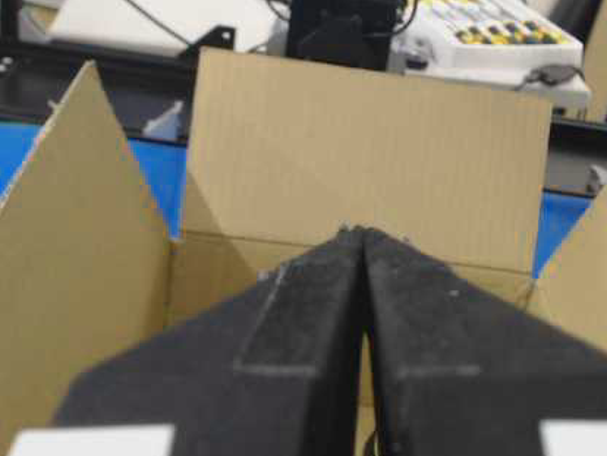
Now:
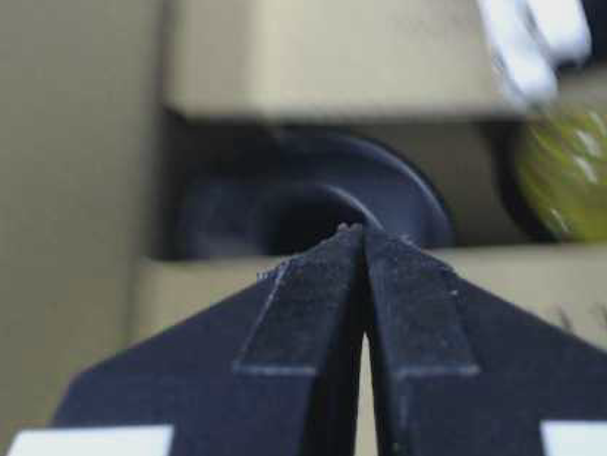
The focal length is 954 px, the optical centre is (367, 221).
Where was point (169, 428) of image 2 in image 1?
on the gripper
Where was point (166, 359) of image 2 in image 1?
on the gripper
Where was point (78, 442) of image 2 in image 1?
on the gripper
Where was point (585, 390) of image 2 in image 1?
on the gripper
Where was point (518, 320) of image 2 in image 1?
on the gripper
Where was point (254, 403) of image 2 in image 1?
on the gripper
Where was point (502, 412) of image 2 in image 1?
on the gripper
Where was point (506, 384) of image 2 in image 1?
on the gripper
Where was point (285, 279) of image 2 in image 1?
on the gripper
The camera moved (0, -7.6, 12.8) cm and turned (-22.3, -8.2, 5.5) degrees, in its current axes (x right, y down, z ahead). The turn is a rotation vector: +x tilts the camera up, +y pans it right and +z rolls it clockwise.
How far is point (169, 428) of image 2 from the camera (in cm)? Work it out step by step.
In image 1: it moves with the camera, so can't triangulate
Estimated depth ≈ 8.6 cm
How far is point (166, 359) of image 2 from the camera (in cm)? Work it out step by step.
In image 1: it moves with the camera, so can't triangulate
Estimated depth ≈ 10.2 cm
